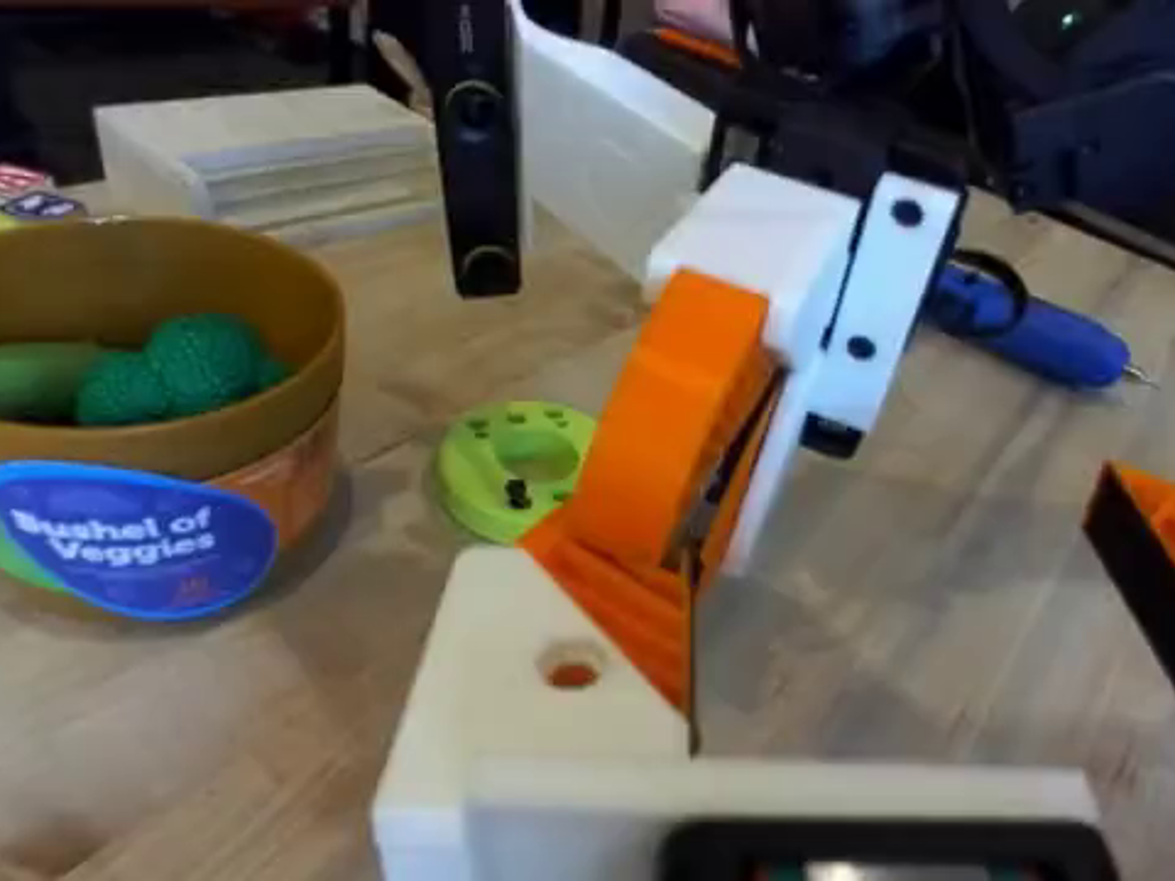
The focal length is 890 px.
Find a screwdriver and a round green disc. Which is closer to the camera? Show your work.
Screwdriver: pixel (1046, 338), depth ~ 60.4 cm
Round green disc: pixel (512, 449), depth ~ 42.0 cm
Depths: 42.0 < 60.4
Closer to the camera: round green disc
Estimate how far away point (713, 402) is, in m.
0.152
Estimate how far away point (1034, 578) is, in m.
0.449
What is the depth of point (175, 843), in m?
0.265
